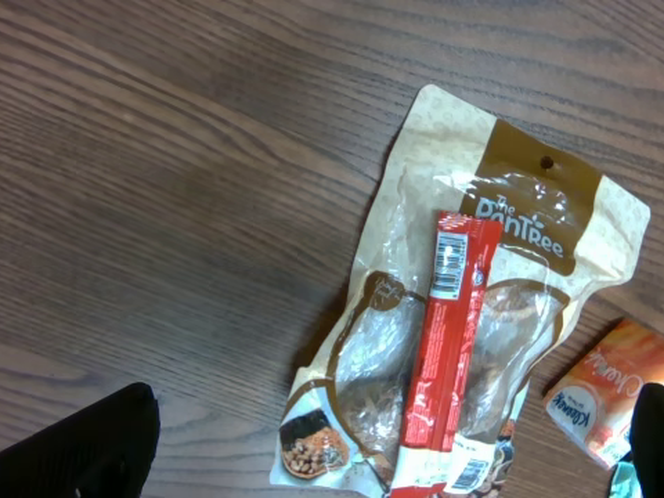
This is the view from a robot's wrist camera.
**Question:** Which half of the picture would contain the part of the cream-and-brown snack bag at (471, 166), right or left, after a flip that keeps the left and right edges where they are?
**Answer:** right

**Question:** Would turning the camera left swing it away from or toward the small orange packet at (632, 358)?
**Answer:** away from

